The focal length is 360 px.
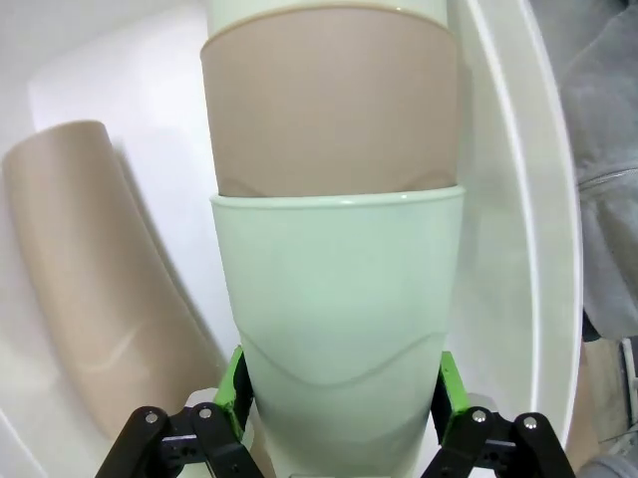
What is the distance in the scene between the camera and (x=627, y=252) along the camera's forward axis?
26.0 cm

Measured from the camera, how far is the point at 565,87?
0.294m

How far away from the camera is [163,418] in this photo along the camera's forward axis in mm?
88

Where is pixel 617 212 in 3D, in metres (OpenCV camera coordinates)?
(0.289, -0.039, 0.257)

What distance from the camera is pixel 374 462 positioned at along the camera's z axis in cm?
10.4

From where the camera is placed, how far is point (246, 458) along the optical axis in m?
0.078

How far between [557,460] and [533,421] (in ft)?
0.051

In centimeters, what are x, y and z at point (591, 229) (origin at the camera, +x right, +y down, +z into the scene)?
(28.7, -2.5, 29.8)

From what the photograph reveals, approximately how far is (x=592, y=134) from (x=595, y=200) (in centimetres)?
6.7

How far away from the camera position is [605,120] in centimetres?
24.8

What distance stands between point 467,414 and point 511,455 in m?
0.020

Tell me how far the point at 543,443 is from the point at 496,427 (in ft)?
0.052

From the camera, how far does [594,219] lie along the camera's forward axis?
0.289 meters

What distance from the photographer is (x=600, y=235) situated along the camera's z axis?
0.945 ft

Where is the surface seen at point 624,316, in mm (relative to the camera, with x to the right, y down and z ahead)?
(347, 72, 293)

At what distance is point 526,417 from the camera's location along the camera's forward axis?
8.3 centimetres
